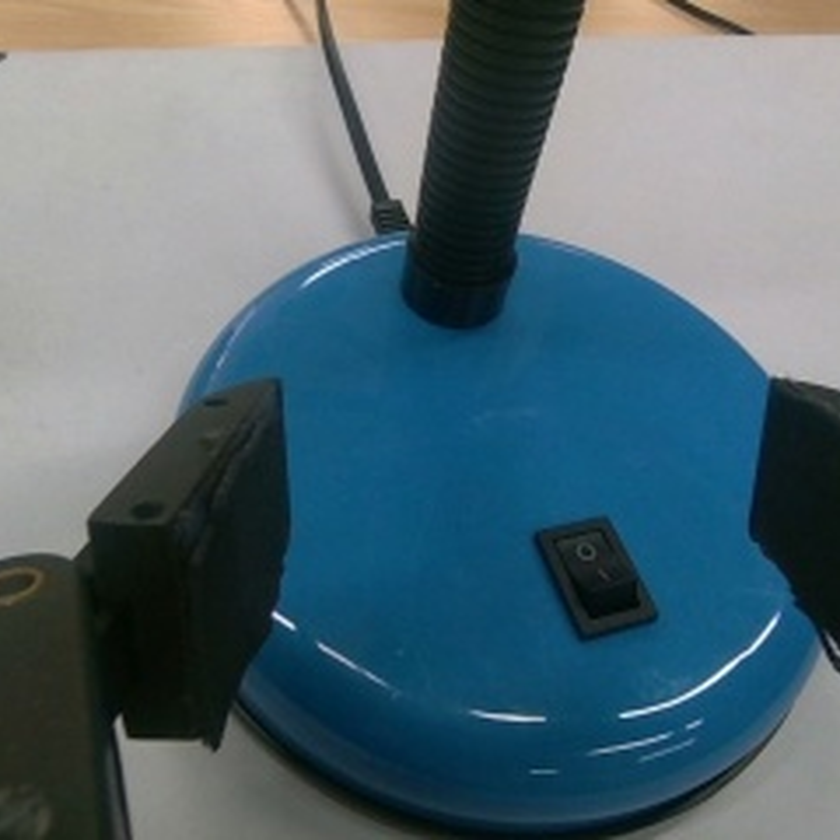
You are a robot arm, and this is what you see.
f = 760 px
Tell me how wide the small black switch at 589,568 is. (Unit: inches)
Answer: 0.5 inches
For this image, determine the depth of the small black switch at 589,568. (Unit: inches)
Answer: 5.2 inches
